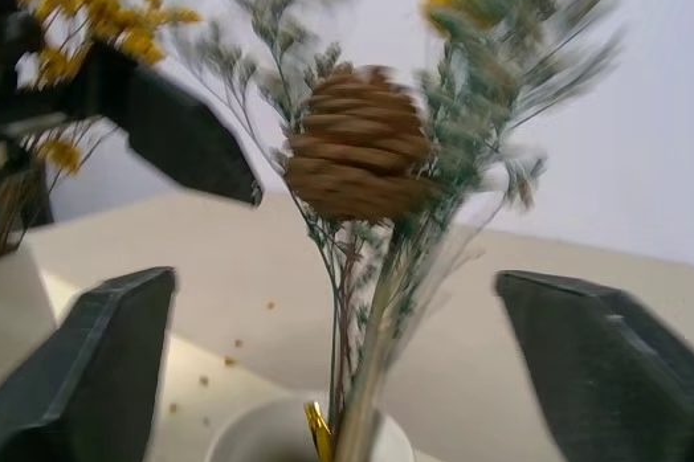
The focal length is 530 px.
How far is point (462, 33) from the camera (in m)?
0.120
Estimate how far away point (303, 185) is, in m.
0.124
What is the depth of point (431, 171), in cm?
12.1
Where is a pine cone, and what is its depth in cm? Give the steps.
Position in the image: (360, 150)
Endpoints: (356, 218), (362, 69)
Apparent size = √((362 - 356)² + (218 - 69)²) = 149 px
Physical size ≈ 3.5 cm
Depth = focal length · physical size / apparent size = 530 · 3.5 / 149 = 12.4 cm
